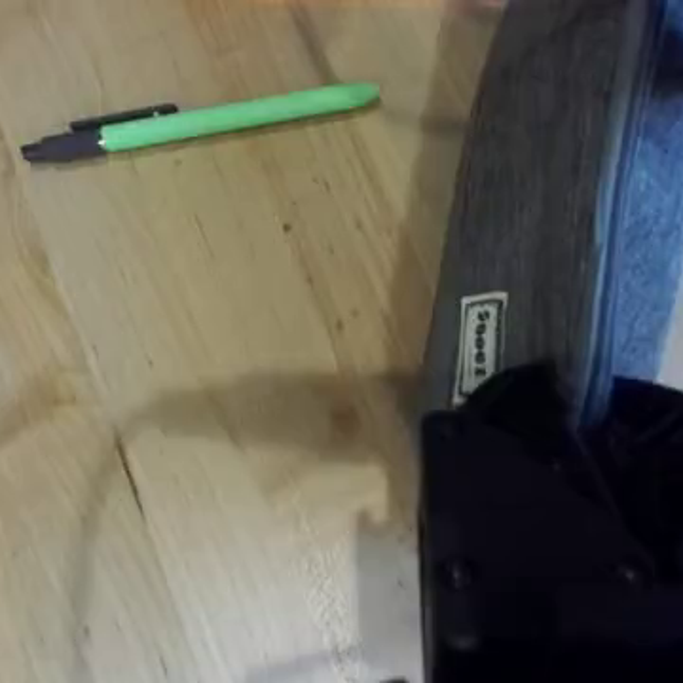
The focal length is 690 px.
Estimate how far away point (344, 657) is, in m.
0.257
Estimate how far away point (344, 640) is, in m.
0.258
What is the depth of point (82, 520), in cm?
26.6
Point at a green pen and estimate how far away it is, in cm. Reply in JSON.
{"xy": [147, 126], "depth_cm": 28.1}
